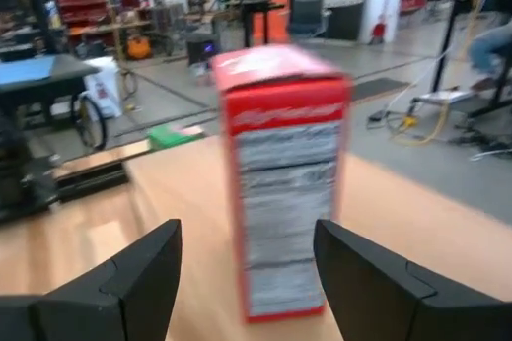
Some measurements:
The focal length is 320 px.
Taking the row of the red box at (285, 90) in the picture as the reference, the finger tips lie below it.
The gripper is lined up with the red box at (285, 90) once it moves 13mm right and 45mm up.
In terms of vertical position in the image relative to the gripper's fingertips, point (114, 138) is further up.
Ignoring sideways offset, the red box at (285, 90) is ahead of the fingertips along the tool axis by 25mm.
